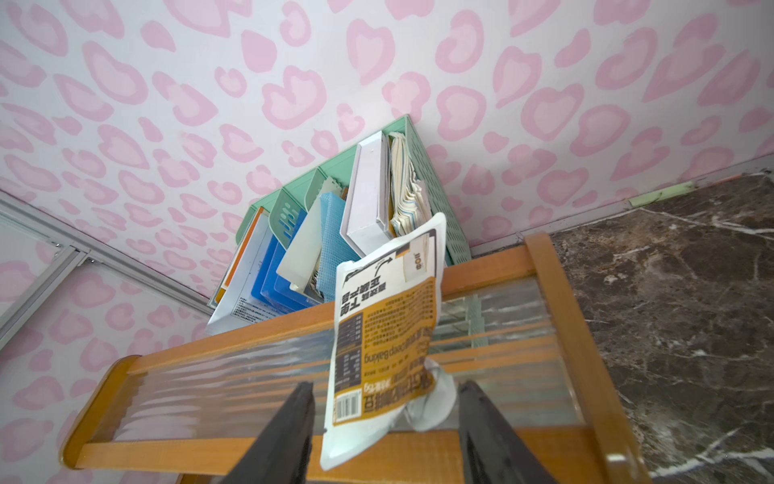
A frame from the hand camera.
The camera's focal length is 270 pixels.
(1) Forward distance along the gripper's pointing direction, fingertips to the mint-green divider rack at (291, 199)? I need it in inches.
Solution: 15.7 in along the approach axis.
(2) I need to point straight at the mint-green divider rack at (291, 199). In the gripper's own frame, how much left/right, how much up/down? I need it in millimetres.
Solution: It's 168 mm to the left and 62 mm down.
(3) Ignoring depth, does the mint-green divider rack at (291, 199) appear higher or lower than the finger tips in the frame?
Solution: The mint-green divider rack at (291, 199) is higher in the frame.
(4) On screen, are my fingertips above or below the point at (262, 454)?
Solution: The fingertips appear above the point at (262, 454) in the camera image.
